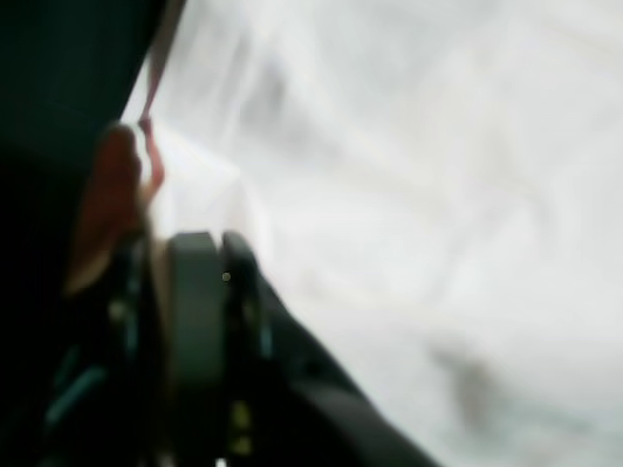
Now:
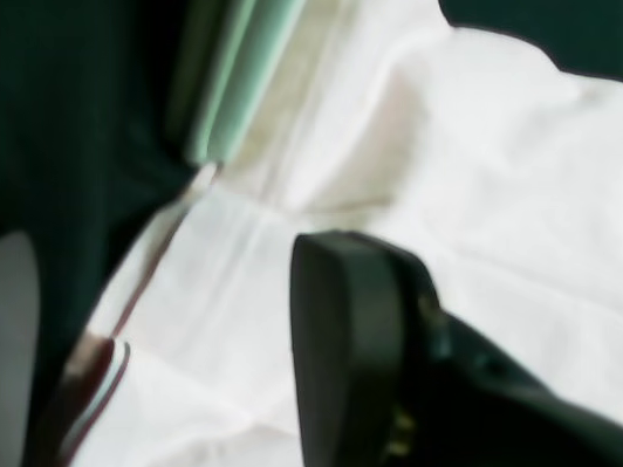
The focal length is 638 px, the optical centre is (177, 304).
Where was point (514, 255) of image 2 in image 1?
out of view
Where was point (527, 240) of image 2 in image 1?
out of view
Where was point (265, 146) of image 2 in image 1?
out of view
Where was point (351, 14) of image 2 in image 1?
out of view
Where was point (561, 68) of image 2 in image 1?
out of view
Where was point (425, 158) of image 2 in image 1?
out of view
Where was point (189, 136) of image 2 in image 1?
out of view
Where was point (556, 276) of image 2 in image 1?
out of view
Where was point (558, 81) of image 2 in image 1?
out of view
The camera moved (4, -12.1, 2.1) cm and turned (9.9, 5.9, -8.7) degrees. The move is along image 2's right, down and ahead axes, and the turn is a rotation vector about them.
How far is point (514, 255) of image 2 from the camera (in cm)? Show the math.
In image 1: out of view, so can't triangulate
Estimated depth ≈ 23.3 cm
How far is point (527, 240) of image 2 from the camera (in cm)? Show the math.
In image 1: out of view, so can't triangulate
Estimated depth ≈ 23.6 cm
